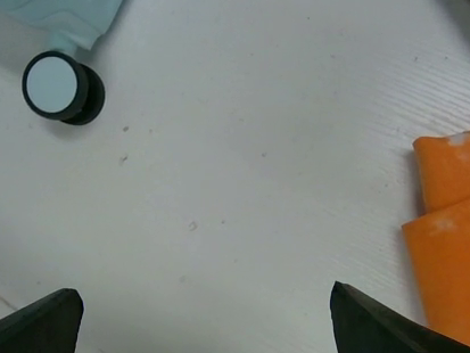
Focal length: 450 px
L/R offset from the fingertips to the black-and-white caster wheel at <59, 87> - 4.9 inches to the left
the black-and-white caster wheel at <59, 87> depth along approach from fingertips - 9.8 inches
